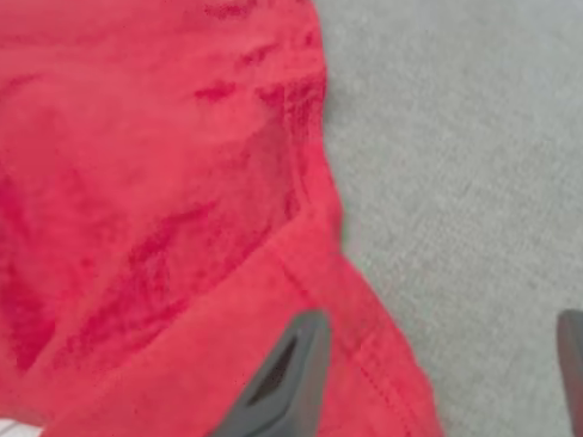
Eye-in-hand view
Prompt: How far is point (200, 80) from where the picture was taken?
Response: 27.6 centimetres

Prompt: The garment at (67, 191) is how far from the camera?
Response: 24.8 centimetres

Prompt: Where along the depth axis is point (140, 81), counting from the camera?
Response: 27.5 centimetres

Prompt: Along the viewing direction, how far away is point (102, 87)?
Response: 27.2 centimetres

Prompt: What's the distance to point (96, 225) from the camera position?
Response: 24.1 centimetres

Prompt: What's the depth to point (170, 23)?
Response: 29.4 centimetres

